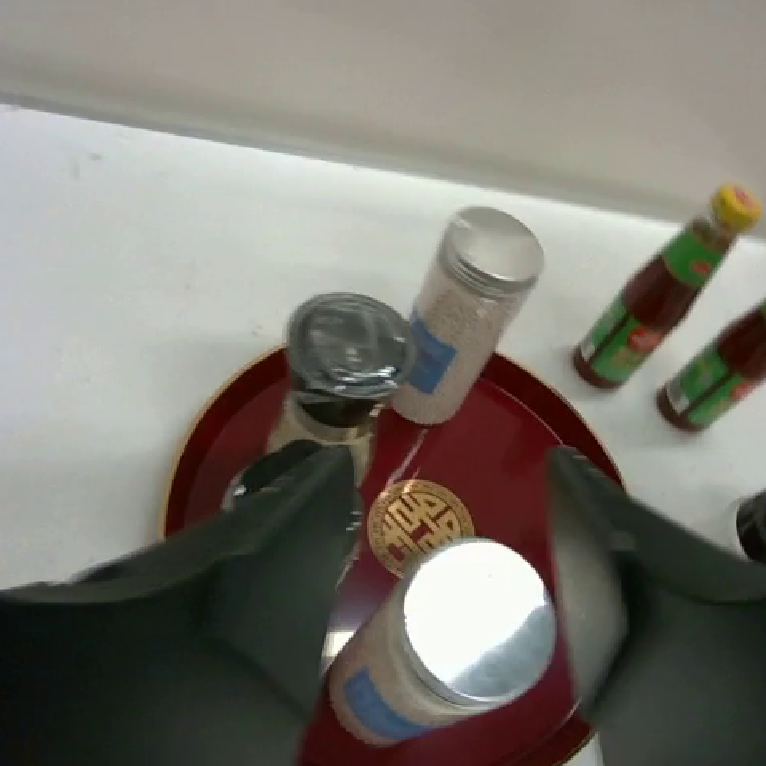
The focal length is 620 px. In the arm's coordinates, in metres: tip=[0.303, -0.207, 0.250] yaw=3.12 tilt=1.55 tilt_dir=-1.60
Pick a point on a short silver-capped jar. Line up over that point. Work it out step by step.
Short silver-capped jar: at (450, 640)
Going straight down, the gripper lands at: (295, 686)
Gap right in the image ≈ 0.031 m
Gap up in the image ≈ -0.015 m (as if seen from straight overhead; perspective puts the point's pixel above the landing spot)
Image right, in the arm's axes = (cos(yaw), sin(yaw)) = (cos(3.12), sin(3.12)) = (-1.000, 0.022)
Image up, in the arm's axes = (-sin(yaw), cos(yaw)) = (-0.022, -1.000)
Move = gap right × image right + gap up × image up = 0.031 × (-1.000, 0.022) + (-0.015) × (-0.022, -1.000) = (-0.031, 0.016) m
Target = tip + move = (0.303, -0.207) + (-0.031, 0.016) = (0.272, -0.191) m
Distance to move = √((-0.031)² + 0.016²) = 0.035 m
Lined up to begin with (within 0.02 m)? 0.035 ≥ 0.02, so no
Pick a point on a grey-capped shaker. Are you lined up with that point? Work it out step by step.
Grey-capped shaker: at (345, 359)
Going straight down, the gripper lands at: (295, 686)
Gap right in the image ≈ -0.017 m (as if seen from straight overhead; perspective puts the point's pixel right of the landing spot)
Gap up in the image ≈ 0.109 m
Image right, in the arm's axes = (cos(yaw), sin(yaw)) = (cos(3.12), sin(3.12)) = (-1.000, 0.022)
Image up, in the arm's axes = (-sin(yaw), cos(yaw)) = (-0.022, -1.000)
Move = gap right × image right + gap up × image up = -0.017 × (-1.000, 0.022) + 0.109 × (-0.022, -1.000) = (0.015, -0.109) m
Target = tip + move = (0.303, -0.207) + (0.015, -0.109) = (0.318, -0.316) m
Distance to move = √(0.015² + (-0.109)²) = 0.110 m
Lined up (within 0.02 m)? 0.110 ≥ 0.02, so no
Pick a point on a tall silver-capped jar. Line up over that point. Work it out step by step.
Tall silver-capped jar: at (466, 305)
Going straight down, the gripper lands at: (295, 686)
Gap right in the image ≈ 0.044 m
Gap up in the image ≈ 0.173 m
Image right, in the arm's axes = (cos(yaw), sin(yaw)) = (cos(3.12), sin(3.12)) = (-1.000, 0.022)
Image up, in the arm's axes = (-sin(yaw), cos(yaw)) = (-0.022, -1.000)
Move = gap right × image right + gap up × image up = 0.044 × (-1.000, 0.022) + 0.173 × (-0.022, -1.000) = (-0.048, -0.172) m
Target = tip + move = (0.303, -0.207) + (-0.048, -0.172) = (0.255, -0.379) m
Distance to move = √((-0.048)² + (-0.172)²) = 0.179 m
Lined up to begin with (within 0.02 m)? 0.179 ≥ 0.02, so no
